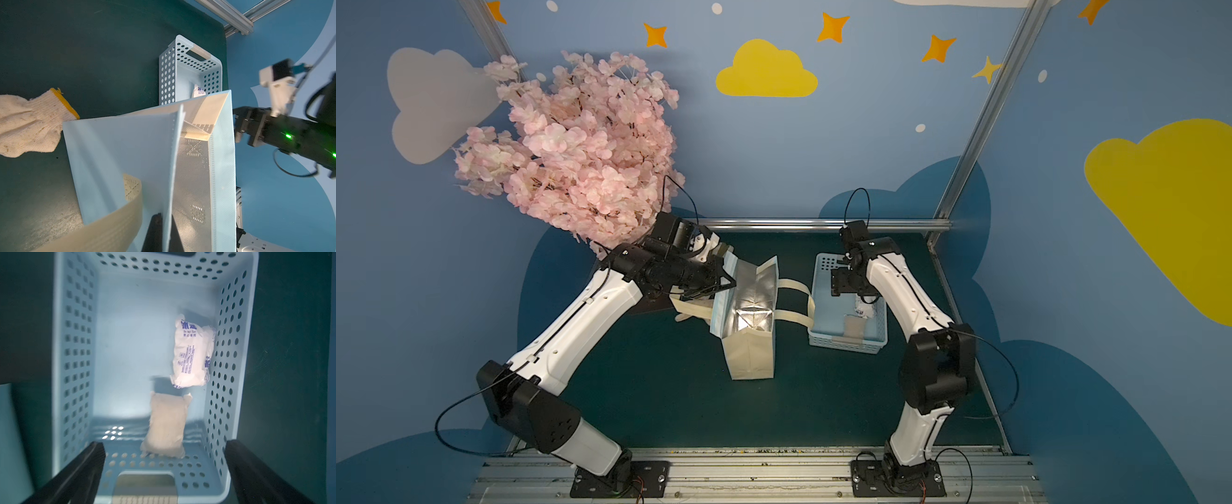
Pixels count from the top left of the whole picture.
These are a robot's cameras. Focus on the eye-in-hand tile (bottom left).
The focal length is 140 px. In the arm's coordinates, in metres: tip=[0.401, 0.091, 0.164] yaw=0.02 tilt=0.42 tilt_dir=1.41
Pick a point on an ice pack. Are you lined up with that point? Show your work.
Ice pack: pixel (192, 354)
Spot straight below the gripper: (156, 402)
Gap right in the picture ≈ 0.051 m
Gap up in the picture ≈ 0.068 m
Picture right, in the arm's axes = (cos(yaw), sin(yaw)) = (cos(0.02), sin(0.02)) = (1.000, 0.020)
Picture up, in the arm's axes = (-sin(yaw), cos(yaw)) = (-0.020, 1.000)
Move = gap right × picture right + gap up × picture up = 0.051 × (1.000, 0.020) + 0.068 × (-0.020, 1.000) = (0.050, 0.069) m
Goal = tip + move = (0.401, 0.091) + (0.050, 0.069) = (0.451, 0.160) m
Distance to move = √(0.050² + 0.069²) = 0.085 m
Lined up (within 0.02 m)? 0.085 ≥ 0.02, so no
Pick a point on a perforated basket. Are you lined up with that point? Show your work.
Perforated basket: pixel (74, 361)
Spot straight below the gripper: (156, 402)
Gap right in the picture ≈ -0.109 m
Gap up in the picture ≈ 0.058 m
Picture right, in the arm's axes = (cos(yaw), sin(yaw)) = (cos(0.02), sin(0.02)) = (1.000, 0.020)
Picture up, in the arm's axes = (-sin(yaw), cos(yaw)) = (-0.020, 1.000)
Move = gap right × picture right + gap up × picture up = -0.109 × (1.000, 0.020) + 0.058 × (-0.020, 1.000) = (-0.110, 0.056) m
Goal = tip + move = (0.401, 0.091) + (-0.110, 0.056) = (0.291, 0.147) m
Distance to move = √((-0.110)² + 0.056²) = 0.123 m
Lined up (within 0.02 m)? 0.123 ≥ 0.02, so no
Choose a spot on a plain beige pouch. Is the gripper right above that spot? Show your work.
Plain beige pouch: pixel (165, 426)
Spot straight below the gripper: (156, 402)
Gap right in the picture ≈ 0.013 m
Gap up in the picture ≈ -0.034 m
Picture right, in the arm's axes = (cos(yaw), sin(yaw)) = (cos(0.02), sin(0.02)) = (1.000, 0.020)
Picture up, in the arm's axes = (-sin(yaw), cos(yaw)) = (-0.020, 1.000)
Move = gap right × picture right + gap up × picture up = 0.013 × (1.000, 0.020) + (-0.034) × (-0.020, 1.000) = (0.014, -0.034) m
Goal = tip + move = (0.401, 0.091) + (0.014, -0.034) = (0.415, 0.057) m
Distance to move = √(0.014² + (-0.034)²) = 0.037 m
Lined up (within 0.02 m)? 0.037 ≥ 0.02, so no
